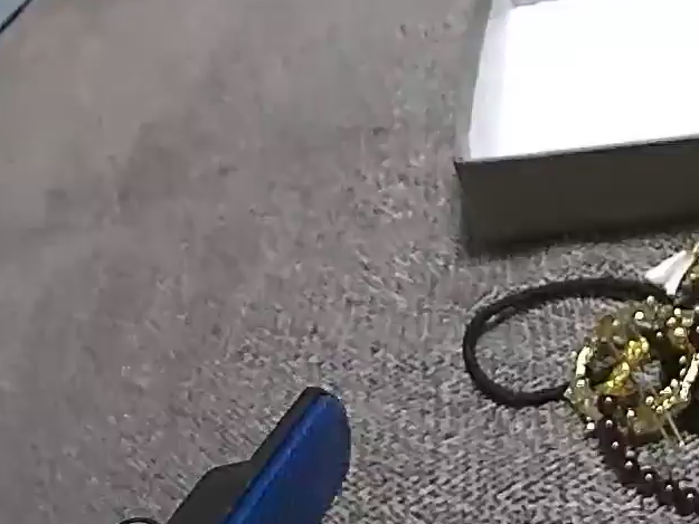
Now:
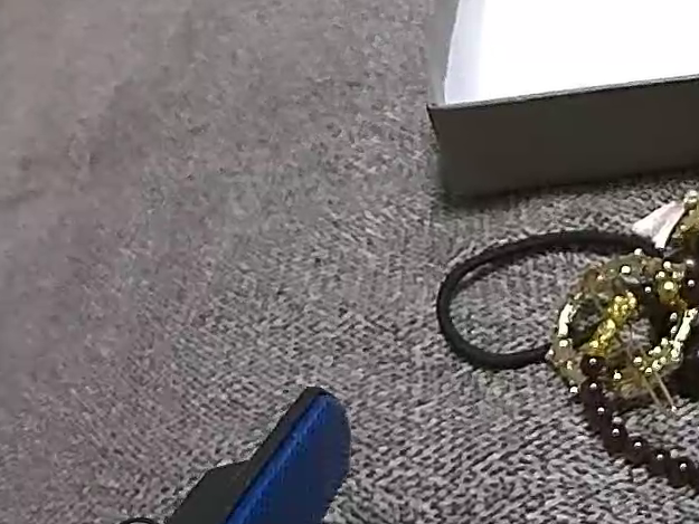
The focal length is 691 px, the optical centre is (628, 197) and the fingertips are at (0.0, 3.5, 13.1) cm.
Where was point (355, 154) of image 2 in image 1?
[382, 200]
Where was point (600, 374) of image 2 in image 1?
[614, 412]
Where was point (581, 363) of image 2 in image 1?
[597, 401]
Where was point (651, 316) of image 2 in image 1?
[662, 359]
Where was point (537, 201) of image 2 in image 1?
[557, 249]
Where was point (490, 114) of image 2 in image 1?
[514, 167]
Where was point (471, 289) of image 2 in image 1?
[495, 331]
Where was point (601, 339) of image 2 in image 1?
[615, 379]
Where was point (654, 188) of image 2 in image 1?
[666, 237]
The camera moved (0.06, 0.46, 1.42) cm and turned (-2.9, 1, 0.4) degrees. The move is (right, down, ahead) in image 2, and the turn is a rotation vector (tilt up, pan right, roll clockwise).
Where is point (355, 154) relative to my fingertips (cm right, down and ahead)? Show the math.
In image 1: (382, 200)
Lens distortion: too large to triangulate
Estimated depth ≈ 23.4 cm
Right of the camera ≈ -9.8 cm
Down from the camera ≈ -1.5 cm
Offset = (right, down, depth) − fingertips = (-9.8, -1.5, 23.4) − (0.0, 3.5, 13.1) = (-9.8, -5.0, 10.3) cm
Between the fingers? no
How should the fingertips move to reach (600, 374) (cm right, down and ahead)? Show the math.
In image 1: (614, 412)
Lens distortion: small
Without the rotation = (614, 412) rotated by (2.9, -1, -0.4) degrees = (604, 374)
Parallax in x = 604 − 600 = 4 px, too small to triangulate
Estimated depth ≈ 15.4 cm
Right of the camera = (x − centre x) × depth / focal length = (600 − 628) × 15.4 / 691 = -0.6 cm
Down from the camera = (y − centre y) × depth / focal length = (374 − 197) × 15.4 / 691 = 3.9 cm
Offset = (right, down, depth) − fingertips = (-0.6, 3.9, 15.4) − (0.0, 3.5, 13.1) = (-0.6, 0.4, 2.3) cm
Between the fingers? no
